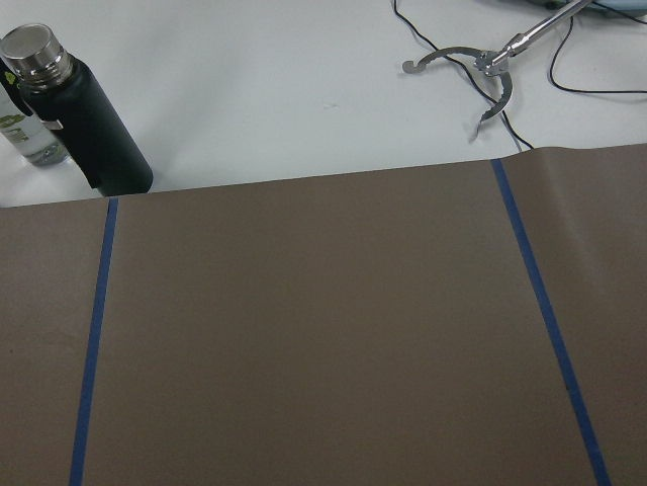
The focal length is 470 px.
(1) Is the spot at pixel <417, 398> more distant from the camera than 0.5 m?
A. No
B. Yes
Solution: A
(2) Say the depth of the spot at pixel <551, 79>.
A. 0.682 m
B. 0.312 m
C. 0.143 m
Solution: A
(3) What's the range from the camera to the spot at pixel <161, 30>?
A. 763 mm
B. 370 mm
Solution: A
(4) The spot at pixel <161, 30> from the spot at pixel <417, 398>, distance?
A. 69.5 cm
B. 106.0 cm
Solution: A
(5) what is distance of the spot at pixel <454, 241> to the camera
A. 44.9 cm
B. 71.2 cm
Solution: A
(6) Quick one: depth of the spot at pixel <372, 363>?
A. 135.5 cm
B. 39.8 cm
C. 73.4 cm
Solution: B
